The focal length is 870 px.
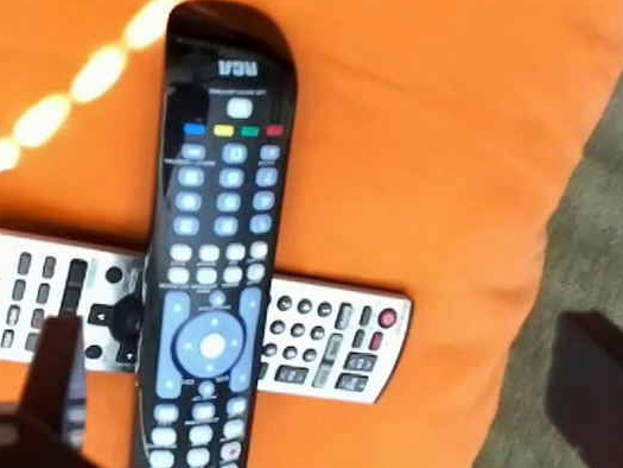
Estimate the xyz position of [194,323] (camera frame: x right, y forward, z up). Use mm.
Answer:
(-38, 280, -29)

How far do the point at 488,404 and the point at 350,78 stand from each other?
174 millimetres

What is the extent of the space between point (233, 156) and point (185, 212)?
0.02m

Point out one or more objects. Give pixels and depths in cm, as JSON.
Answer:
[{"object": "grey-faced remote", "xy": [24, 285], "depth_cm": 29.8}, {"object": "black remote", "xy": [222, 189], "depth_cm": 27.4}]

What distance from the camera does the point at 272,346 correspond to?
1.129 feet

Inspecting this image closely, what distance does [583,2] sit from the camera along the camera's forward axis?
0.35 meters

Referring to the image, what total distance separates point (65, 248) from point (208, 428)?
8.0 cm

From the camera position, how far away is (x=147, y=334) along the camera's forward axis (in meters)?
0.28

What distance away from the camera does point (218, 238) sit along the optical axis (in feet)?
0.91

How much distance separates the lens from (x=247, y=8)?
0.30 m

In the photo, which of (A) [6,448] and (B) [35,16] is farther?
(B) [35,16]

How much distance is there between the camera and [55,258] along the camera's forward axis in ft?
0.99

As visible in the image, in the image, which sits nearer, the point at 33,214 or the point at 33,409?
the point at 33,409

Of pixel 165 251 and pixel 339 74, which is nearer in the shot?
pixel 165 251

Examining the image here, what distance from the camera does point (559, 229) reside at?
1.899ft

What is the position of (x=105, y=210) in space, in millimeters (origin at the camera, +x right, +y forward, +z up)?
(-76, 314, 9)

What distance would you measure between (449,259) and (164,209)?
139 mm

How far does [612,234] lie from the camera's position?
59.5 centimetres
